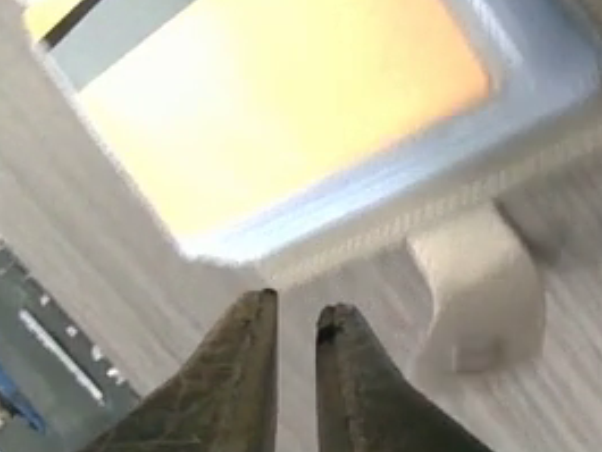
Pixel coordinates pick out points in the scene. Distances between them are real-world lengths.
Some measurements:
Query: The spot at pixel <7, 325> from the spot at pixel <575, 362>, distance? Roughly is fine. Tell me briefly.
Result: That's roughly 19 centimetres.
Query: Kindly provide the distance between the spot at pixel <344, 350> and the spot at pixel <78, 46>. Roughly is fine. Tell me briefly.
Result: approx 10 centimetres
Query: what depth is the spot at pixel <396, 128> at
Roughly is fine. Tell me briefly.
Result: The camera is 15 centimetres from the spot at pixel <396, 128>.
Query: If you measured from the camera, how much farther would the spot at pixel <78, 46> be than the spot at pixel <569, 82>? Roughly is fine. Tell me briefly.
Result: It's 5 centimetres farther away.
